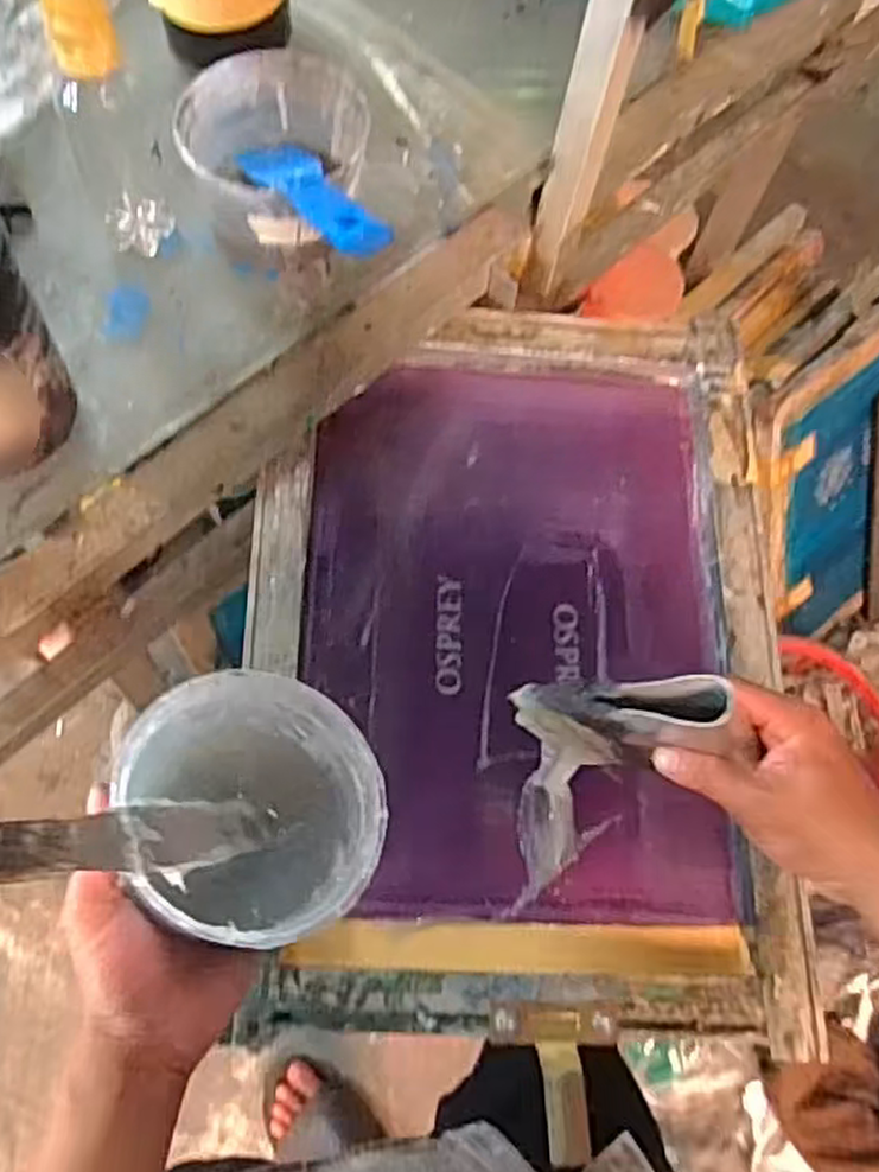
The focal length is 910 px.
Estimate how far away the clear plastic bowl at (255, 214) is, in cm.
64.6
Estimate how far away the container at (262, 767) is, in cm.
46.5
